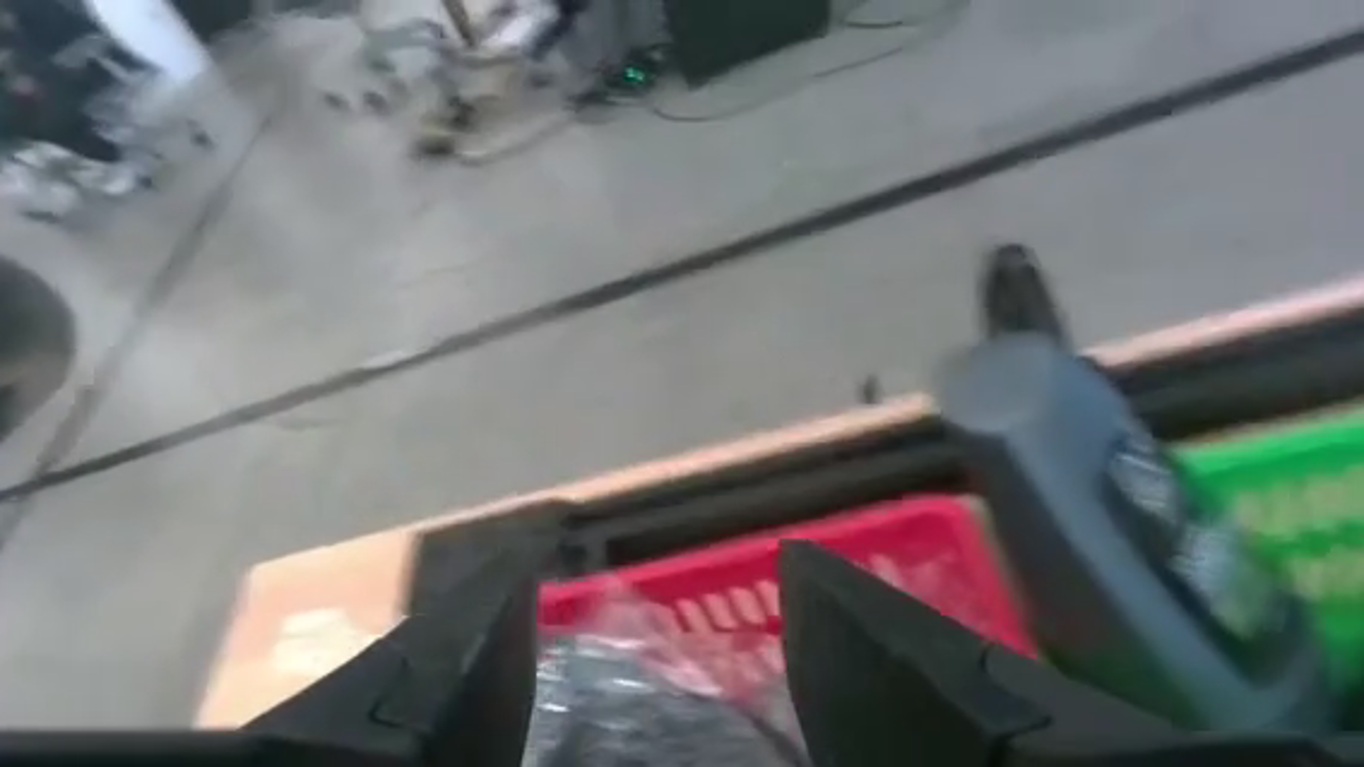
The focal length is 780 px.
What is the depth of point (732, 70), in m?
2.52
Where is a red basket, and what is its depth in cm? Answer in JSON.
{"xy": [720, 575], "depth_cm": 19.2}
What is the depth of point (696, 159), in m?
2.23
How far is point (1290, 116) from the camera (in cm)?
145.8
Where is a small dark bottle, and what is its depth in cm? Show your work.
Position in the image: (1124, 542)
Edges: (1022, 595), (1180, 473)
Size in pixels = sqrt((1180 - 1022)^2 + (595 - 473)^2) = 200 px
Physical size ≈ 3.3 cm
Depth = focal length * physical size / size in pixels = 780 * 3.3 / 200 = 12.9 cm
